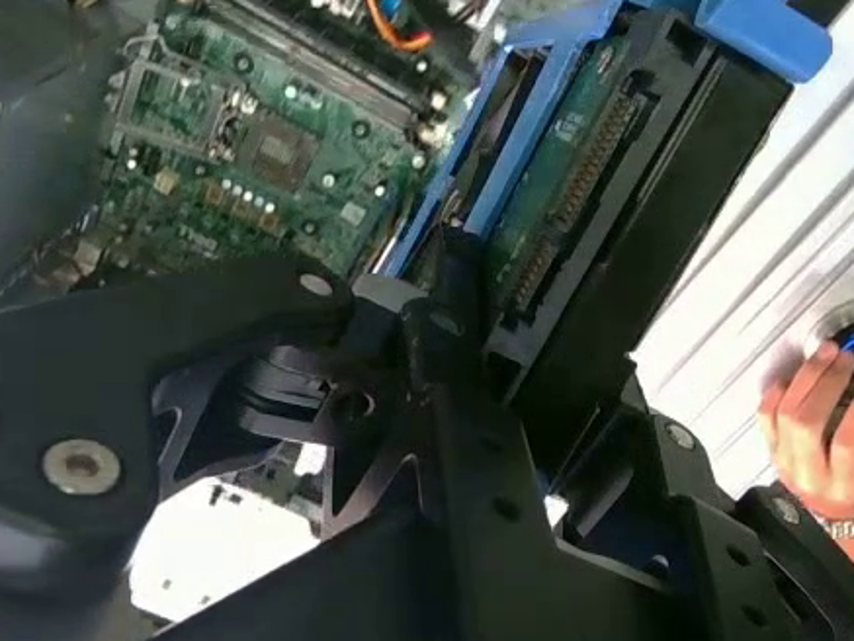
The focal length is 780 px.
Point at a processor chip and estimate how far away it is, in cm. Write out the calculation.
Position in the image: (274, 151)
Endpoints: (246, 135), (307, 166)
Size in pixels = sqrt((307 - 246)**2 + (166 - 135)**2) = 68 px
Physical size ~ 4.0 cm
Distance from the camera = focal length * physical size / size in pixels = 780 * 4.0 / 68 = 45.9 cm
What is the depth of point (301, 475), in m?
0.454
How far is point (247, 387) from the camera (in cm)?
10.5
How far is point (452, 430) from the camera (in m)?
0.088
